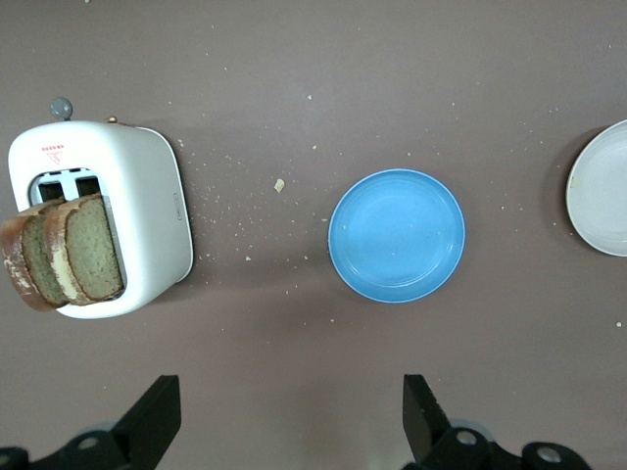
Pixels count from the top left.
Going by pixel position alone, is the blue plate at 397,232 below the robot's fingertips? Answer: no
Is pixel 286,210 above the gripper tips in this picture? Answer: yes
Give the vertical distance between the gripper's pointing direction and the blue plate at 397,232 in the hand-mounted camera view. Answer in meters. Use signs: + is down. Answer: -0.036
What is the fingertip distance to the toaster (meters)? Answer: 0.375
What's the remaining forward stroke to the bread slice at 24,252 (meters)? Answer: 0.191
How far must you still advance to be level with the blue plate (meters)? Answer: 0.409
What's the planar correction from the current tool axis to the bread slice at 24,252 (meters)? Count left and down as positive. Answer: (0.263, -0.033)
